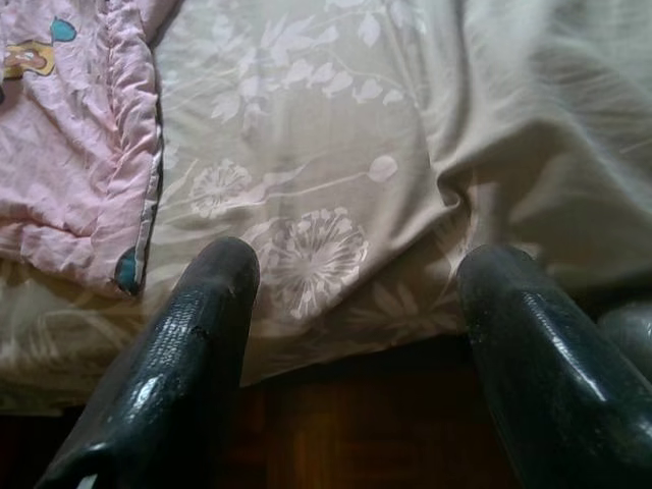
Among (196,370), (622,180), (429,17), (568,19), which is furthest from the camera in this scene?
(429,17)

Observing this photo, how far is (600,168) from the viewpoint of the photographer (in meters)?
0.247

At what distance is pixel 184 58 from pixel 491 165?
34.2 cm

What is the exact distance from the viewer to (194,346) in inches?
2.39

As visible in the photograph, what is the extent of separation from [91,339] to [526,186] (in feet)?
1.287

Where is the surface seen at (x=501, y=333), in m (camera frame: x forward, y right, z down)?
(0.076, 0.033, 0.017)

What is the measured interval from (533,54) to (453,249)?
0.458 feet

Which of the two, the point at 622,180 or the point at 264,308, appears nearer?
the point at 622,180

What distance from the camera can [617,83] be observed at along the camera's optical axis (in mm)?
257

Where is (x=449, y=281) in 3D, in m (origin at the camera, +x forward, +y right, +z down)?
(0.280, 0.086, 0.026)

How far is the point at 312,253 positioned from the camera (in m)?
0.307

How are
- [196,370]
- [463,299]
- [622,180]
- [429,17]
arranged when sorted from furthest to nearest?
[429,17], [622,180], [463,299], [196,370]

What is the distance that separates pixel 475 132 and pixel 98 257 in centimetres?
31.9

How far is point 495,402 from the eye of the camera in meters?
0.080

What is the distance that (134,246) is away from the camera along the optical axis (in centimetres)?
35.6

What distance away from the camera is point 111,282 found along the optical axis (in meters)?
0.348

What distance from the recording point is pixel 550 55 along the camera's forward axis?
0.266 m

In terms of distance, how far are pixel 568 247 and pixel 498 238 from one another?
1.75 inches

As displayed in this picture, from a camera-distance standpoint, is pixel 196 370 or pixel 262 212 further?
pixel 262 212

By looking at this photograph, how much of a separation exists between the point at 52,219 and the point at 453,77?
37.4 centimetres

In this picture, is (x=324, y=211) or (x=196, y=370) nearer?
(x=196, y=370)

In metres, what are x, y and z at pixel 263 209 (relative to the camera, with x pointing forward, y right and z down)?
(0.331, -0.049, -0.028)

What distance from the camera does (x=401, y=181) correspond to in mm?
292
